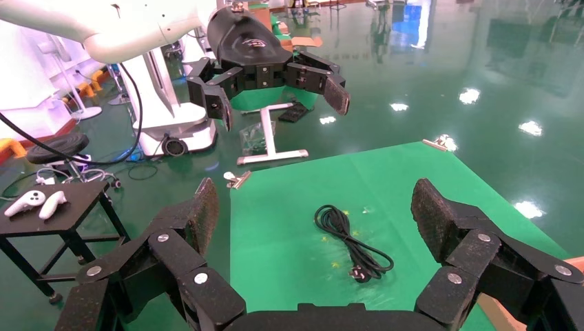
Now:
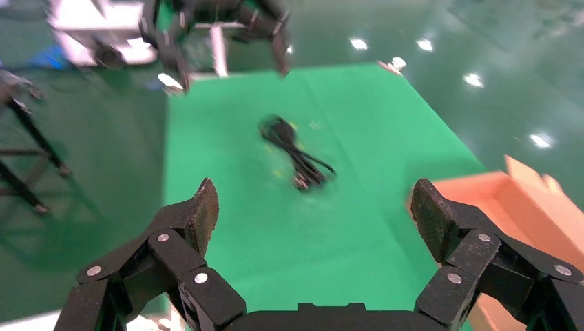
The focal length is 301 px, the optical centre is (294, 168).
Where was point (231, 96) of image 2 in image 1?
[284, 184]
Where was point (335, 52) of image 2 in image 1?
[378, 128]
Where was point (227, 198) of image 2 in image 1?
[288, 293]
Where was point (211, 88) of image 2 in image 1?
[266, 177]
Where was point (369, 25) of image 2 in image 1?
[409, 94]
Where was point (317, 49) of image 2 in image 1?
[361, 127]
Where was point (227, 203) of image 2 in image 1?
[288, 299]
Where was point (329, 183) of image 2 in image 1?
[388, 273]
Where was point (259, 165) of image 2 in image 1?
[316, 255]
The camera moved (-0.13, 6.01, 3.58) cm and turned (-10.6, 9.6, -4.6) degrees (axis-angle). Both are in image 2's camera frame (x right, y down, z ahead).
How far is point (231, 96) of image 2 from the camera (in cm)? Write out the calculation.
Same point in image 1: (284, 184)
Lens distortion: small
With the camera's turn undone = (284, 184) rotated by (10.6, -9.6, 4.6) degrees = (233, 125)
Disparity in y = 125 - 96 = 29 px
Pixels from centre = 125 - 168 = -43 px
Depth = (focal length · move down - pixels from centre · move ahead) / disparity = (301 · 6.01 - (-43) · 3.58) / 29 = (1809.01 - (-153.94)) / 29 = 1962.95 / 29 = 67.7 cm
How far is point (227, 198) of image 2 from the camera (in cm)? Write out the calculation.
Same point in image 1: (288, 293)
Lens distortion: small
With the camera's turn undone = (288, 293) rotated by (10.6, -9.6, 4.6) degrees = (231, 231)
Disparity in y = 231 - 198 = 33 px
Pixels from centre = 231 - 168 = 63 px
Depth = (focal length · move down - pixels from centre · move ahead) / disparity = (301 · 6.01 - 63 · 3.58) / 33 = (1809.01 - 225.54) / 33 = 1583.47 / 33 = 48.0 cm
